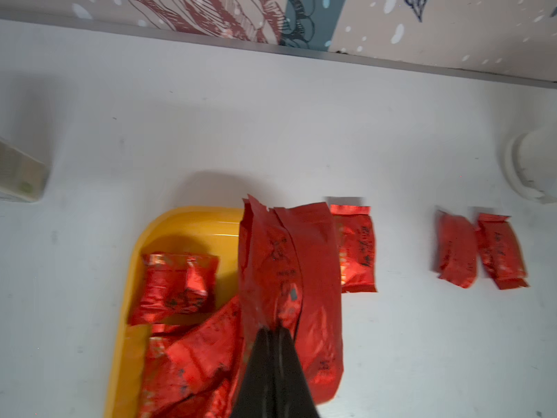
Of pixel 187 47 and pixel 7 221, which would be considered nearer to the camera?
pixel 7 221

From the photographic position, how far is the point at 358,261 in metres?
0.289

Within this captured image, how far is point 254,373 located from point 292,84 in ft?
1.171

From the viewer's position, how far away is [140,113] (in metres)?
0.290

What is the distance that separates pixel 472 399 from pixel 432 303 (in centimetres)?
11.5

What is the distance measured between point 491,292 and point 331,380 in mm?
380

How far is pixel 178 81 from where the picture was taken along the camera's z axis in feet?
1.014

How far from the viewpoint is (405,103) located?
390 mm

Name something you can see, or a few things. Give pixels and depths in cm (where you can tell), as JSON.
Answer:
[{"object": "box", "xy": [189, 224], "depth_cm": 23.4}, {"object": "tea bag", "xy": [287, 268]}]

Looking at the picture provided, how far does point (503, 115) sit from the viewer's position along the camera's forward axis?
436 millimetres

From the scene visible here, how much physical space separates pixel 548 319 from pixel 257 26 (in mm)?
603

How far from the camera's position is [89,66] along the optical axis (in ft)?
0.945

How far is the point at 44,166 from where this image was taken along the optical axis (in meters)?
0.246

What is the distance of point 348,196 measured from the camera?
0.329 meters

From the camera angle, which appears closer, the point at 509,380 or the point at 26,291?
the point at 26,291

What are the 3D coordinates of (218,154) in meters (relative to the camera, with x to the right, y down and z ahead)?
(-0.078, -0.066, 0.301)

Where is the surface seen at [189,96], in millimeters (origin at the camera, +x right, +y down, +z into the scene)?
(-119, -141, 309)

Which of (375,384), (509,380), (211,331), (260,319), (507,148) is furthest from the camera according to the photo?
(507,148)
